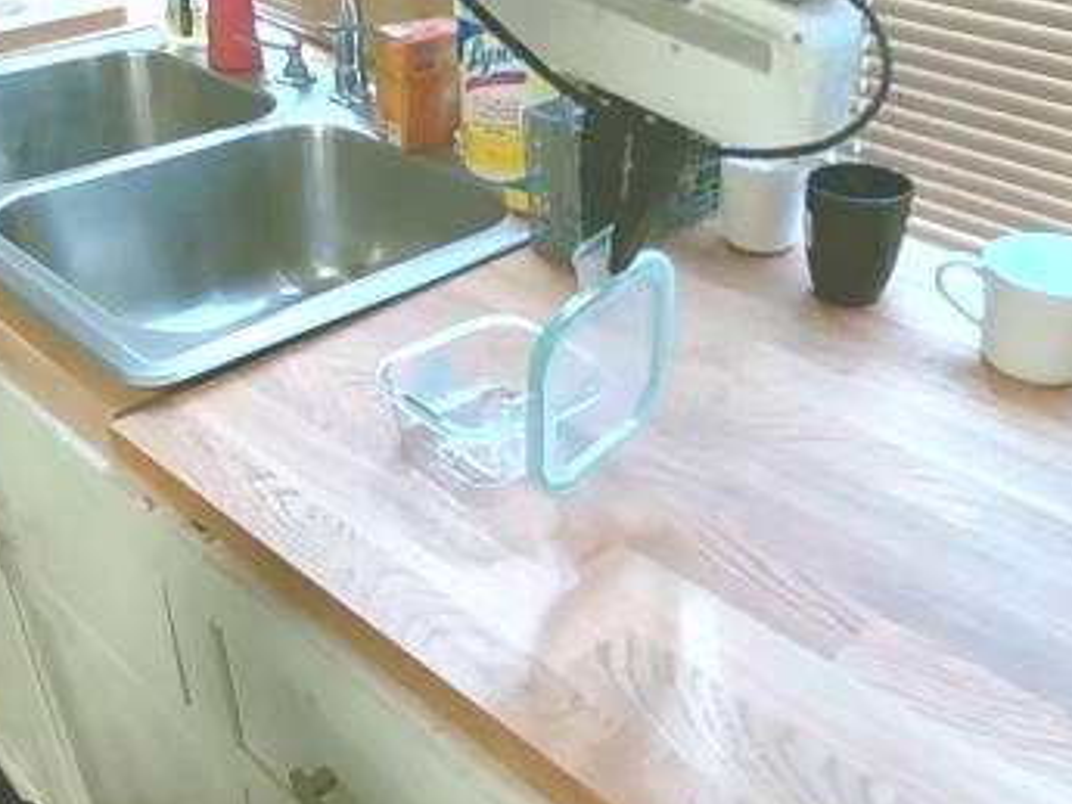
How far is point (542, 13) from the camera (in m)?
0.596
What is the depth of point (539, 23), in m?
0.599
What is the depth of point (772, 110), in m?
0.536
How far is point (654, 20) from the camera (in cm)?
55.7
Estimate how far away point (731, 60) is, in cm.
54.0
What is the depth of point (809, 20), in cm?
50.2
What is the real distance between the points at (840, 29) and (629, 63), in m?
0.107
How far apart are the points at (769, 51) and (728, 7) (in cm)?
2.6
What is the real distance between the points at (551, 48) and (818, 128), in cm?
15.0
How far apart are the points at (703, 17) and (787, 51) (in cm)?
4.7
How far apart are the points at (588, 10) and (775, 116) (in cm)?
10.9
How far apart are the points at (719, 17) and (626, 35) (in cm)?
5.1
